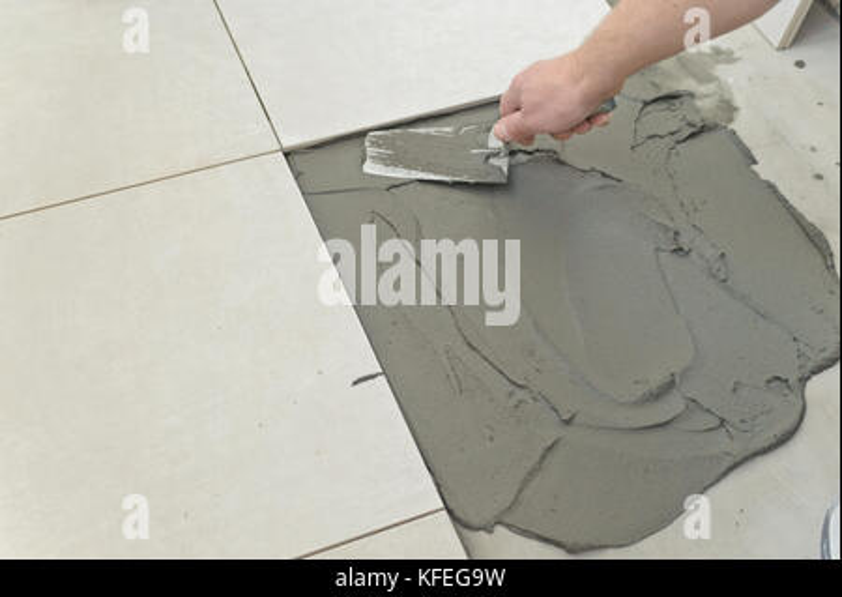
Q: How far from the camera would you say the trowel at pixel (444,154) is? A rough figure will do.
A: 121 centimeters.
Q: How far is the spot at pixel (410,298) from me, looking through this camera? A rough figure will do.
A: Roughly 113 centimeters from the viewpoint.
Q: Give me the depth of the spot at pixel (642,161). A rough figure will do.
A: Depth: 121 centimeters.
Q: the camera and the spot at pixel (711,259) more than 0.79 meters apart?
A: yes
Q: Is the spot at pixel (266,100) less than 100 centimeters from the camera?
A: no
